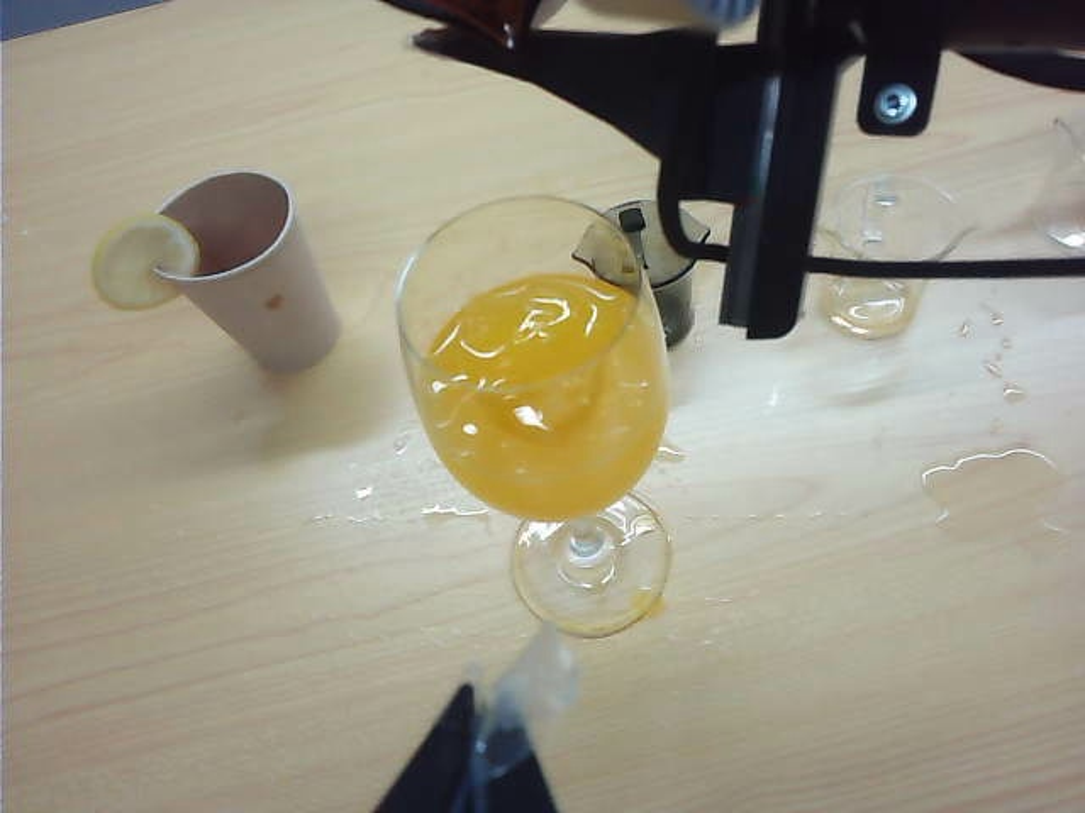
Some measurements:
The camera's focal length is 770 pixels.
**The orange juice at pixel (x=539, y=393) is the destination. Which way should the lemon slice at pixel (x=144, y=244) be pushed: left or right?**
Right

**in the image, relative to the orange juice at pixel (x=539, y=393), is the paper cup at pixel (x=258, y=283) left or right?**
Left

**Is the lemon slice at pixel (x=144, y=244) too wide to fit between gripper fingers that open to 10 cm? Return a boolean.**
False

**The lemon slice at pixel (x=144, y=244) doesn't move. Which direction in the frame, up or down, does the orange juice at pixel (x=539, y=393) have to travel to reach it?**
Up

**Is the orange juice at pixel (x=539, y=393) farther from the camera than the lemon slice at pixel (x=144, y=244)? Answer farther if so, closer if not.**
Closer

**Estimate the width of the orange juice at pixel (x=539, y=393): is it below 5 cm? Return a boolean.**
False

